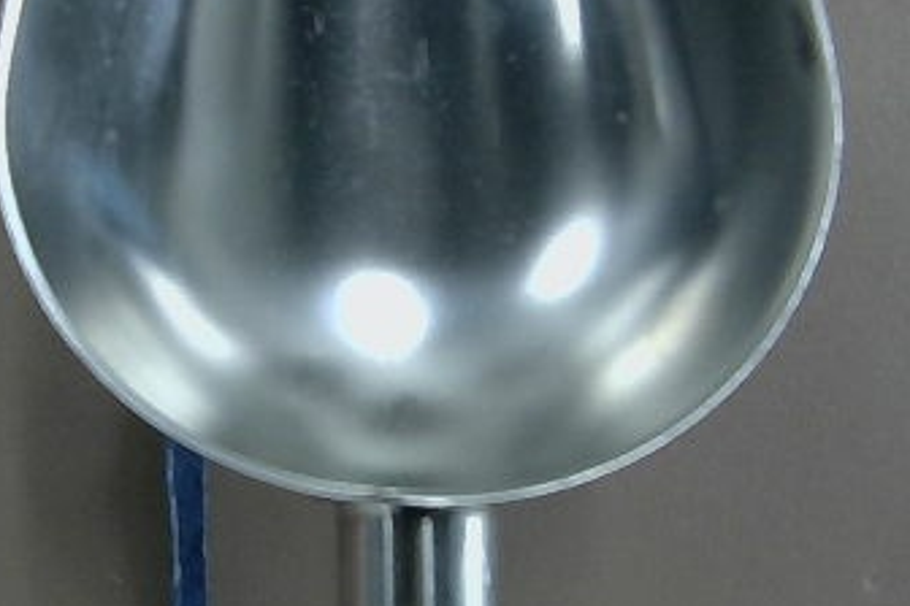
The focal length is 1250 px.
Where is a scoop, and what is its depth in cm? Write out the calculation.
Location: (421, 82)
Edge pixels: (52, 319), (786, 319)
Size in pixels = 786 - 52 = 734 px
True size ≈ 7.8 cm
Distance = focal length · true size / size in pixels = 1250 · 7.8 / 734 = 13.3 cm
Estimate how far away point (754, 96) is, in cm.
14.0
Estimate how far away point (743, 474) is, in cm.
22.3
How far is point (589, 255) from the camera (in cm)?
13.4
